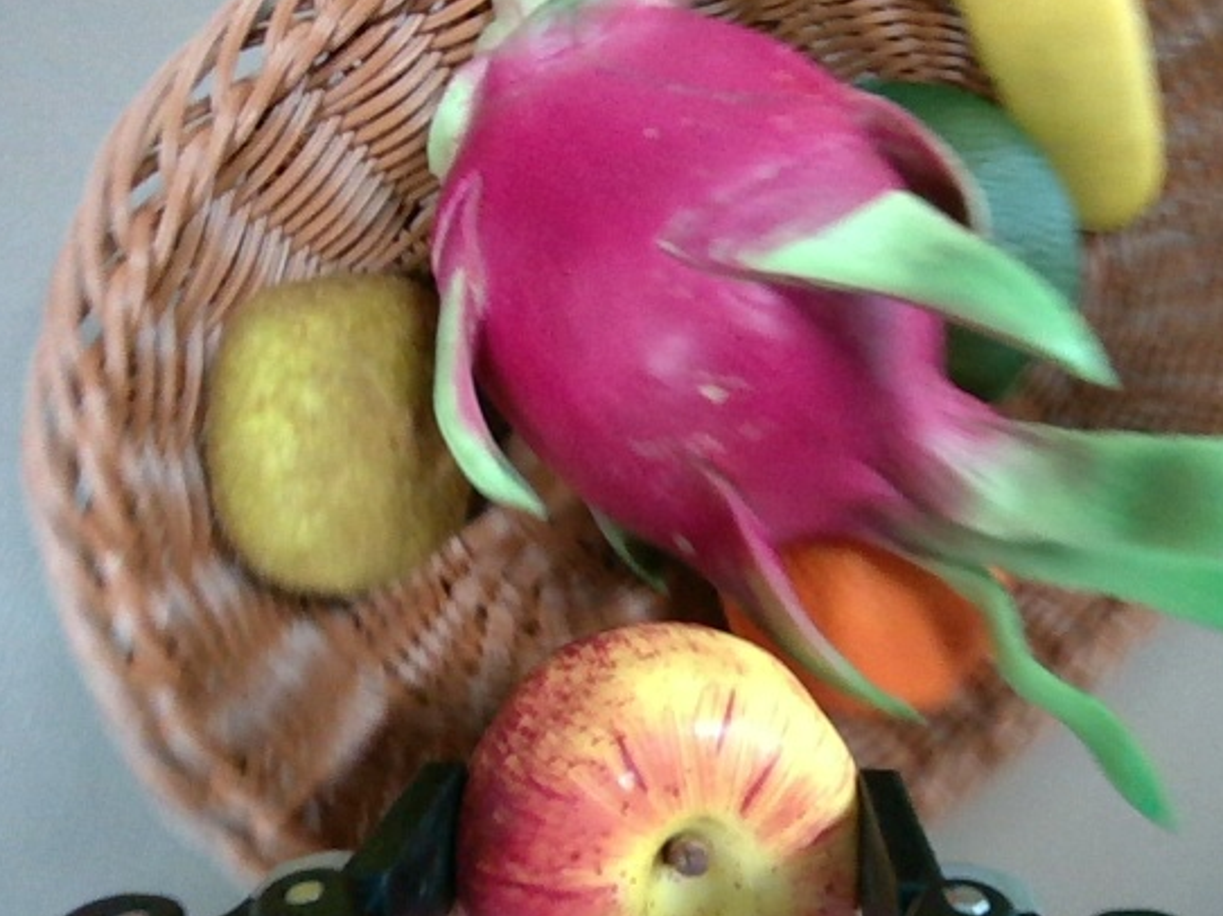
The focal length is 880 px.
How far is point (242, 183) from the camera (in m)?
0.173
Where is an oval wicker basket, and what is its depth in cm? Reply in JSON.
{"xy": [274, 714], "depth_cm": 18.5}
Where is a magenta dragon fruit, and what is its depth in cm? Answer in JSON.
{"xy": [711, 258], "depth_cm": 14.7}
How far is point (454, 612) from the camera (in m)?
0.229
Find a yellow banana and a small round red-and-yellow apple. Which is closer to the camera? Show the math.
Yellow banana: at (1057, 21), depth ≈ 20.1 cm
Small round red-and-yellow apple: at (660, 833), depth ≈ 12.6 cm
Compare the depths: 12.6 < 20.1
Closer to the camera: small round red-and-yellow apple
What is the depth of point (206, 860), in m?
0.228
